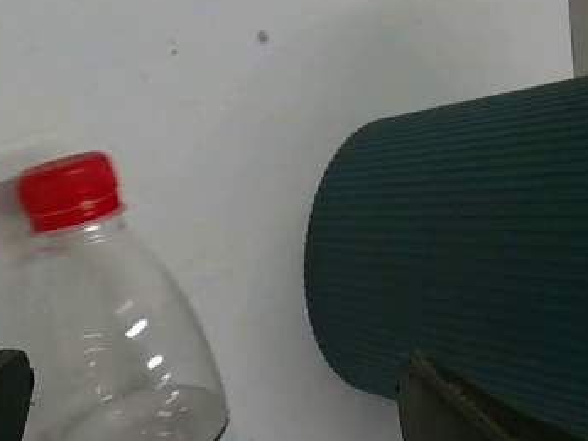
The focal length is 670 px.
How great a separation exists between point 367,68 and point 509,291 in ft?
0.560

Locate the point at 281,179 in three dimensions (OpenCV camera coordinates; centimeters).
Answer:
(-0.7, -2.0, 33.3)

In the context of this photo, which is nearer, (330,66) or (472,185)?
(472,185)

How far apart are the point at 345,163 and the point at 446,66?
0.469ft

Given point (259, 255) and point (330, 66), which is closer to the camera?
point (259, 255)

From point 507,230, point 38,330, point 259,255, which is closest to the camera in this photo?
point 38,330

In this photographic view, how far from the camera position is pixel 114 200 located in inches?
8.49

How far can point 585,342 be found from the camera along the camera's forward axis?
0.246 metres

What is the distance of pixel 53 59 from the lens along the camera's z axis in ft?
0.786

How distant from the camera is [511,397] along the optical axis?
0.279 meters

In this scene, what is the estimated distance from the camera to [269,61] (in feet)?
1.068

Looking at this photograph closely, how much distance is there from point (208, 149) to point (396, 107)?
0.153 m

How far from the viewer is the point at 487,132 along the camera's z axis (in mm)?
301

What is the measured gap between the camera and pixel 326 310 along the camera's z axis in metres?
0.342

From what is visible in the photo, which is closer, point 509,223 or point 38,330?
point 38,330

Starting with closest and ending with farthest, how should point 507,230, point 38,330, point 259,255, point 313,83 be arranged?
point 38,330
point 507,230
point 259,255
point 313,83

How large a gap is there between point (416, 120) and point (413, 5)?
10.8cm

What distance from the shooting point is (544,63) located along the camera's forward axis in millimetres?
576

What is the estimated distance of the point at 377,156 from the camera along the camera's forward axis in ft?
1.107

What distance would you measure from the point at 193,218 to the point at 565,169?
15.0 cm

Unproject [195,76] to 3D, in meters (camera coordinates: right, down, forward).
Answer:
(-0.043, -0.061, 0.291)

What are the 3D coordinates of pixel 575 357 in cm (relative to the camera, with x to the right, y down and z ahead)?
(10.3, 5.1, 24.9)

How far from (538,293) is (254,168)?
0.138 m
